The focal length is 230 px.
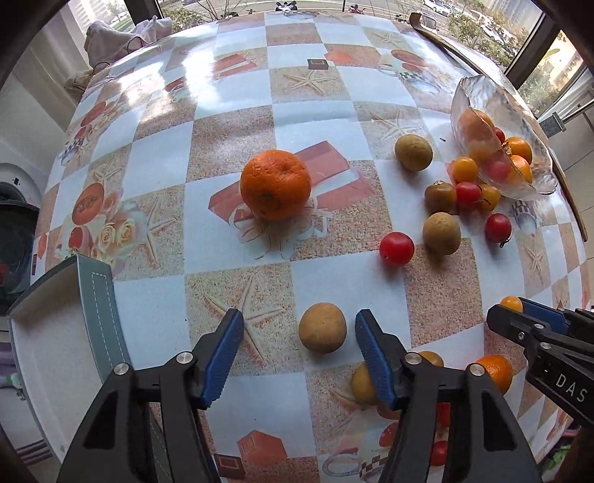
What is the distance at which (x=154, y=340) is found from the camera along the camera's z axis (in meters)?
0.118

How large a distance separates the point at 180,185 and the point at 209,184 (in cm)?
2.4

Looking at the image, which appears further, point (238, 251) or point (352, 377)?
point (238, 251)

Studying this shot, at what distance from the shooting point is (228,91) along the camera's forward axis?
159 millimetres

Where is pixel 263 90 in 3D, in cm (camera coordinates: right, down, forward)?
(-3.1, -14.1, 15.9)

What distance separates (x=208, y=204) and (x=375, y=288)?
0.376 feet

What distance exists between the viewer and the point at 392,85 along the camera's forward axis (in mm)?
164

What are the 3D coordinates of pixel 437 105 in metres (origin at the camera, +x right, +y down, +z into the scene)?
(0.136, -0.147, 0.161)

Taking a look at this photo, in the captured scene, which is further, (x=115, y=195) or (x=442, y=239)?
(x=115, y=195)

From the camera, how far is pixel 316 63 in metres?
0.170

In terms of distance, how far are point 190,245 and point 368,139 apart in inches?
5.61

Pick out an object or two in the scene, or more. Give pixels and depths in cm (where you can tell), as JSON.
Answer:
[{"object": "cloth", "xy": [122, 37]}, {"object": "tan longan", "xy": [322, 327], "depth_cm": 10.2}, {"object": "large orange", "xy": [275, 184], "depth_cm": 10.6}, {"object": "open grey box", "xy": [100, 297]}]

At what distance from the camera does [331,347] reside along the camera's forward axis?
10.4 cm

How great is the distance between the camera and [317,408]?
0.111 m

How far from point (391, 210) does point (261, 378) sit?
0.129 metres

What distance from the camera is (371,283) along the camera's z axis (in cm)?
12.7

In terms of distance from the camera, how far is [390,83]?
0.165 m

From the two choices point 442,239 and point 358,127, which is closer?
point 442,239
